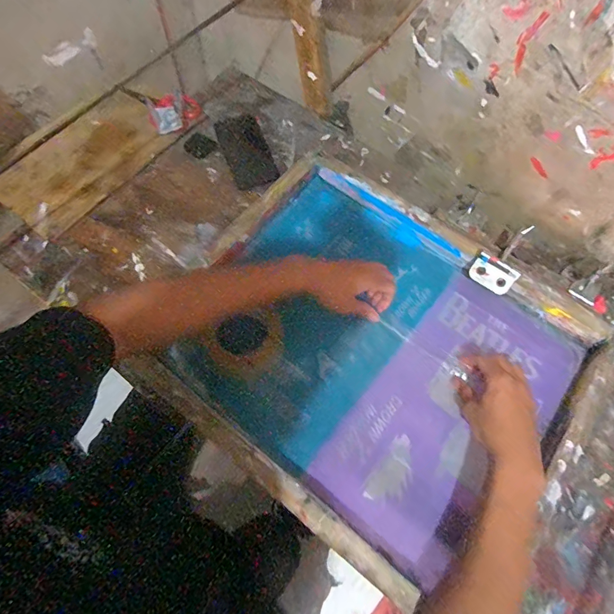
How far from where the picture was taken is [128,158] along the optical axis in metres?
0.707

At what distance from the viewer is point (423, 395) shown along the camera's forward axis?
0.565m

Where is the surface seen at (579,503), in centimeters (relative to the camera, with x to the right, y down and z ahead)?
(33.3, 24.0, 50.2)

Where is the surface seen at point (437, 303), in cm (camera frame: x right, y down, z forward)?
(19.5, -0.5, 61.7)

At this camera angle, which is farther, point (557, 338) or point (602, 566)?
point (557, 338)

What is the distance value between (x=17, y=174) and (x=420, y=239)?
2.222ft

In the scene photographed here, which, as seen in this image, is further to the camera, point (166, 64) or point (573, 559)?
point (166, 64)

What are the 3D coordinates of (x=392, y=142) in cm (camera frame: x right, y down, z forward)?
(15.7, -30.0, 75.2)

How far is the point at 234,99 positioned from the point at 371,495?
70.3 centimetres

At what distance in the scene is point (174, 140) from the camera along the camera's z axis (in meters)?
0.718

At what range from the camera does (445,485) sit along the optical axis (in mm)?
513

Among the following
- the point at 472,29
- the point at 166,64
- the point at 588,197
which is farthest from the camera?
the point at 166,64

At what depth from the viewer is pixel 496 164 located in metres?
0.684

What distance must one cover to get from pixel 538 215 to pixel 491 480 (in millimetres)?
460

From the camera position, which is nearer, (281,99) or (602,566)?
(602,566)

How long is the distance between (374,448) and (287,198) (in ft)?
1.275

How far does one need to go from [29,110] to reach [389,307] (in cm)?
73.3

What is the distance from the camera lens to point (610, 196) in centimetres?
57.6

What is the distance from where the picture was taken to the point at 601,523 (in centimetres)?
48.5

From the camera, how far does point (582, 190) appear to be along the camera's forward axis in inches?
23.66

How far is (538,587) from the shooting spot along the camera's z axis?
466 millimetres

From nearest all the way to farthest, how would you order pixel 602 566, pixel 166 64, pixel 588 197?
pixel 602 566
pixel 588 197
pixel 166 64

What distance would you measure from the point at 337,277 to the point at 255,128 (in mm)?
353
